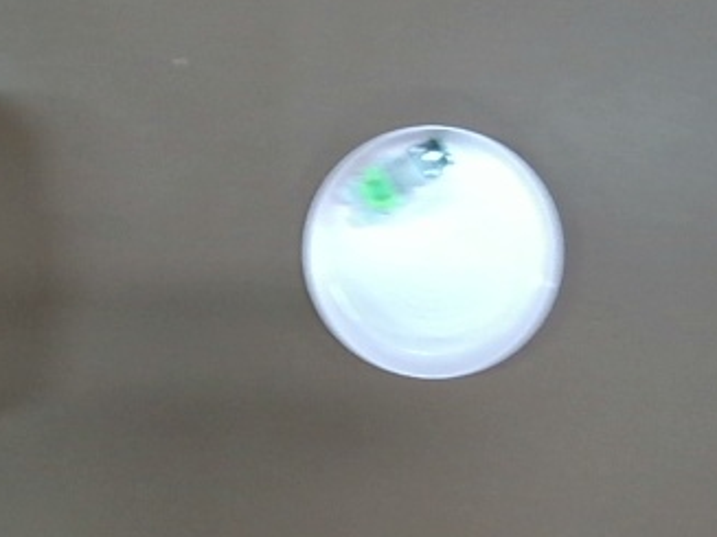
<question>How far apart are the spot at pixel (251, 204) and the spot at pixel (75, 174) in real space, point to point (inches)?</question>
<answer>5.5 inches.</answer>
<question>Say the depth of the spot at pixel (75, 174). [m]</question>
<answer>0.665 metres.</answer>
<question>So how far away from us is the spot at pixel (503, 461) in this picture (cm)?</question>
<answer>64.3 centimetres.</answer>
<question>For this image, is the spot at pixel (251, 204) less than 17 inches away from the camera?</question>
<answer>No.</answer>
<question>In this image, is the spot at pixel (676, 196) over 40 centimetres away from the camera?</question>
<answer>Yes.</answer>
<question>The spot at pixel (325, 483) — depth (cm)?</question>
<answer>66.2 centimetres.</answer>
